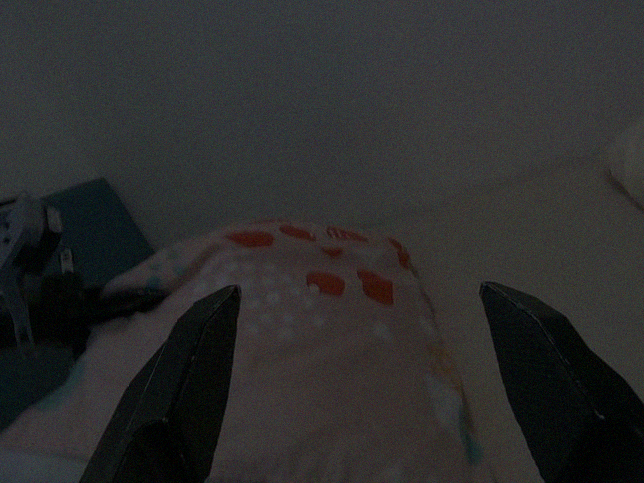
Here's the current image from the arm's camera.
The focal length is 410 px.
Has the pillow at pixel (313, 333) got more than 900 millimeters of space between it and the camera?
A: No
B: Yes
A
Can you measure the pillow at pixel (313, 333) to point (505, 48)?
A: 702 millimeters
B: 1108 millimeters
A
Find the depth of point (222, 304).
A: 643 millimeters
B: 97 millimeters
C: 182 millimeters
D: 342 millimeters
B
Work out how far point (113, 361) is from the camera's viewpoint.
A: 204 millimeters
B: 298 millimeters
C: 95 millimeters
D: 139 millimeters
B
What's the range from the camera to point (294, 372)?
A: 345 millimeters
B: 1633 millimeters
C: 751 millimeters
A
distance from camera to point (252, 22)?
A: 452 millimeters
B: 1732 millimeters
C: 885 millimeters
C
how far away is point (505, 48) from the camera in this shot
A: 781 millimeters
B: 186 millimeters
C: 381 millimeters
A
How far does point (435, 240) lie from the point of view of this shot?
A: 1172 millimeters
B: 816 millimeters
B
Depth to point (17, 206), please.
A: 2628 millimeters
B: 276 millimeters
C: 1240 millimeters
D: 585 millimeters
B
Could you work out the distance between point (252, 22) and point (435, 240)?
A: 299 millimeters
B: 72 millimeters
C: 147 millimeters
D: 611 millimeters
D
